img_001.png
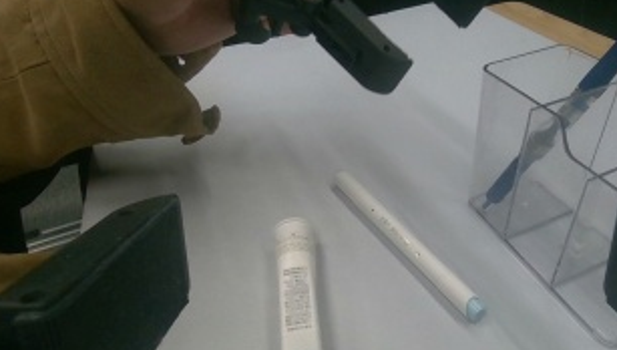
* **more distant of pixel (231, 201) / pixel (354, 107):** pixel (354, 107)
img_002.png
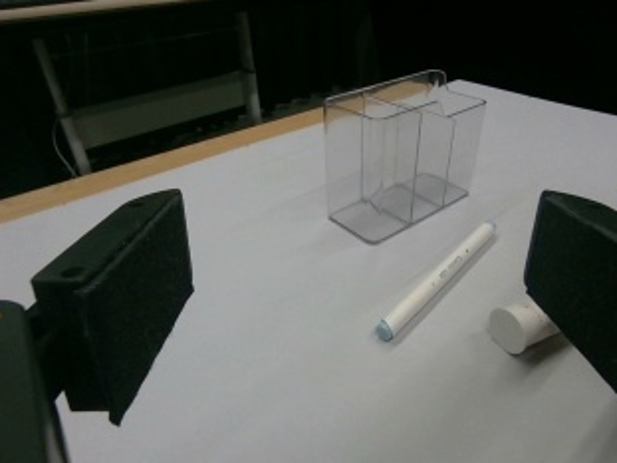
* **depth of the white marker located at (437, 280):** 282 mm
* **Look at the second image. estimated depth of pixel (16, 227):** 394 mm
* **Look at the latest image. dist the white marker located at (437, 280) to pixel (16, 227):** 364 mm
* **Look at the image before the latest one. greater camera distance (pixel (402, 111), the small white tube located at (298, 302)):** pixel (402, 111)
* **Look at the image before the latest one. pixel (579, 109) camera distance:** 217 mm
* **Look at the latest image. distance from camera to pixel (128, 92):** 1897 mm
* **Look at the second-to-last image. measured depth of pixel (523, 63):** 241 mm
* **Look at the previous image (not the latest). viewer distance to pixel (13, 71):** 283 mm
